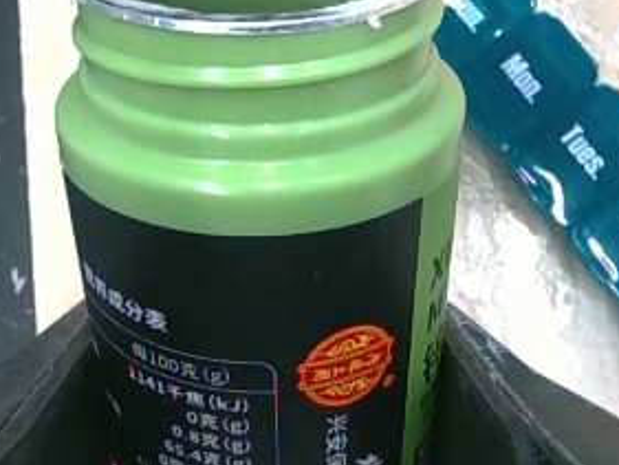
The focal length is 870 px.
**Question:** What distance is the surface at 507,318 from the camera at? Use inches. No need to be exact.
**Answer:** 11 inches

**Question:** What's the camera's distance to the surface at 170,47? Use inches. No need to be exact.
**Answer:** 3 inches

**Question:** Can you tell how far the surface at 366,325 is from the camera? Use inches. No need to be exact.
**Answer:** 4 inches

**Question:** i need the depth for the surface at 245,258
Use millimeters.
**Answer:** 93 millimeters

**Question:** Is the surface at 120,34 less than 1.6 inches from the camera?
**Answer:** no

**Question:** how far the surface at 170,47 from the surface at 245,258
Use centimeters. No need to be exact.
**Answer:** 2 centimeters

